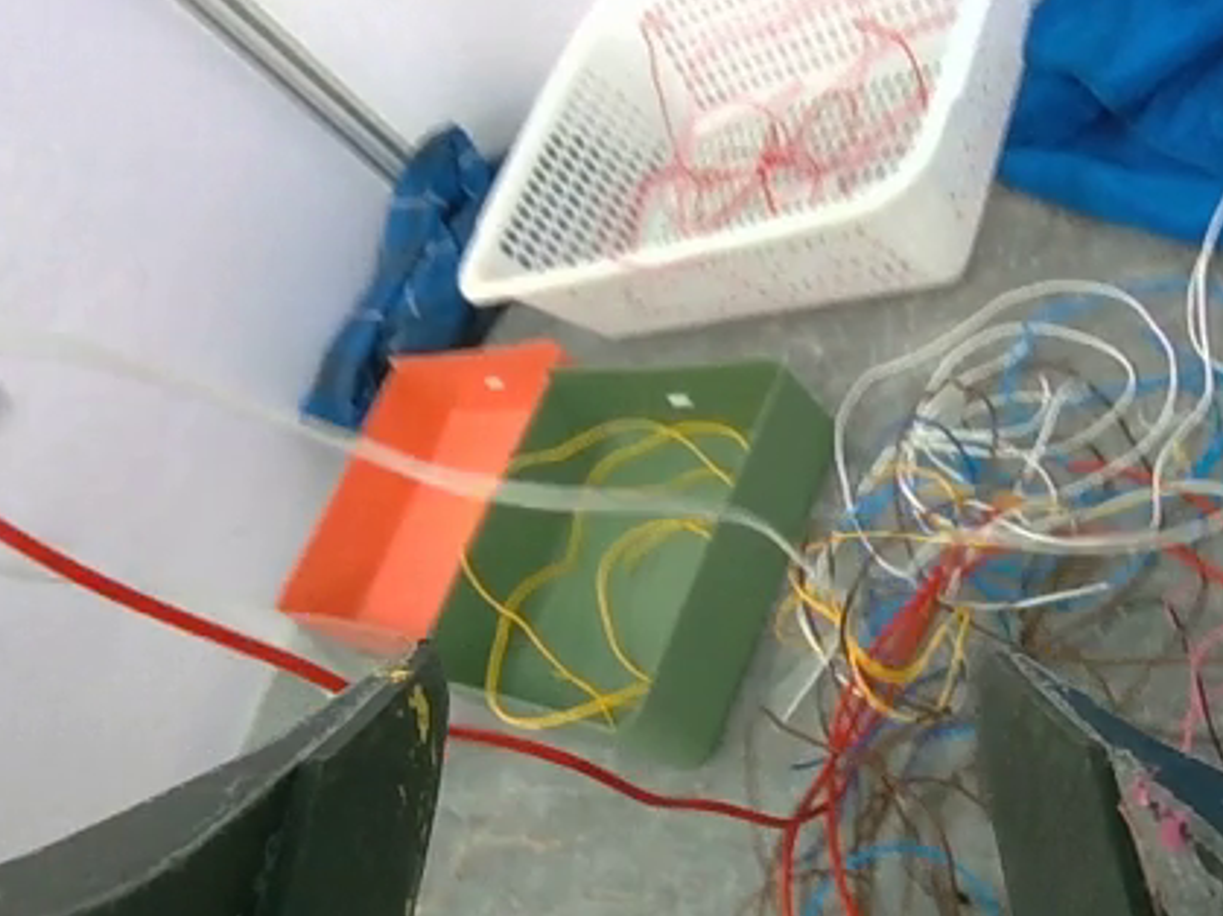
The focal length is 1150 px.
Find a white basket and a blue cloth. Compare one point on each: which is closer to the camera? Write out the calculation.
White basket: pixel (888, 7), depth ≈ 70.2 cm
Blue cloth: pixel (415, 313), depth ≈ 85.6 cm
Depths: 70.2 < 85.6
Closer: white basket
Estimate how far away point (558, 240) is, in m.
0.765
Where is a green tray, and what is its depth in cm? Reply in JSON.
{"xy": [693, 605], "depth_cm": 52.6}
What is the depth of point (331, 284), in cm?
97.4
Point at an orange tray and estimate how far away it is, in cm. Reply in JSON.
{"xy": [375, 570], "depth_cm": 80.4}
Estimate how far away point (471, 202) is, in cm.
88.5
